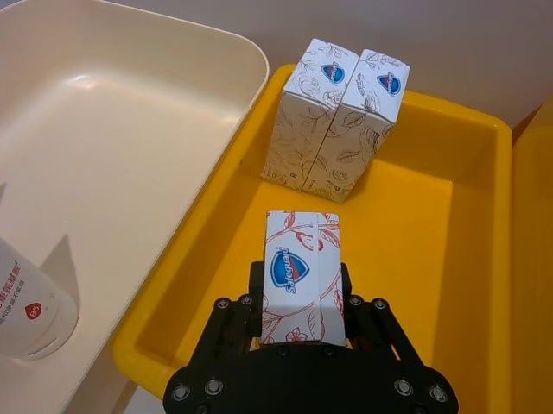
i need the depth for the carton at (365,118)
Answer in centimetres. 20.3 centimetres
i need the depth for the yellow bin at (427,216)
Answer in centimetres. 28.1 centimetres
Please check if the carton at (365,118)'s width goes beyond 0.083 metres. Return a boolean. false
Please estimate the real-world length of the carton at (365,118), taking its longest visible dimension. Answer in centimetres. 11.1 centimetres
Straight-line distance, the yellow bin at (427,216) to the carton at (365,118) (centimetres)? 12.2 centimetres
